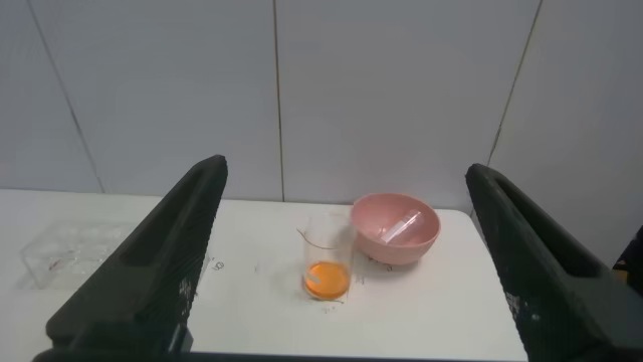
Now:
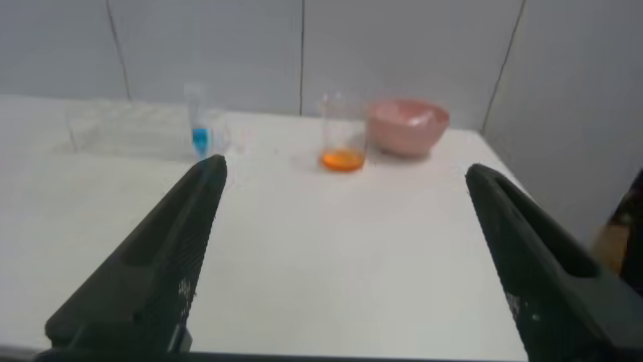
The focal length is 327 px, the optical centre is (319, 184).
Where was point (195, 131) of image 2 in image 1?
hidden
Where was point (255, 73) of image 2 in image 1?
[231, 165]
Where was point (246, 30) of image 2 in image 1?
[217, 125]
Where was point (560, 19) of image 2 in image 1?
[547, 104]
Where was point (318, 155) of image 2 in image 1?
[300, 273]
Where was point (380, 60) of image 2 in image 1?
[362, 148]
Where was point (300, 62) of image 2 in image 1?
[278, 153]
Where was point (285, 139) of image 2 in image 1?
[267, 244]
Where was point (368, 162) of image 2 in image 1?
[354, 279]
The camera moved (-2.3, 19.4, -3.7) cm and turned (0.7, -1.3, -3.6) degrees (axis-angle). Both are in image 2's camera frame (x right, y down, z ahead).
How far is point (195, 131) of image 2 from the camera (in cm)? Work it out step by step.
Match in image 1: hidden, so can't triangulate
Depth ≈ 50.7 cm
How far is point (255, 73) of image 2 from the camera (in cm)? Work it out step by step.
Match in image 1: (231, 165)
Lens distortion: small
With the camera's turn undone = (231, 165) rotated by (-0.7, 1.3, 3.6) degrees = (240, 164)
Parallax in y = 164 − 73 = 91 px
Pixels from centre = 164 − 184 = -20 px
Depth = (focal length × move down − pixels from centre × move ahead) / parallax = (327 × 19.4 − (-20) × (-3.7)) / 91 = (6343.8 − 74) / 91 = 6269.8 / 91 = 68.9 cm
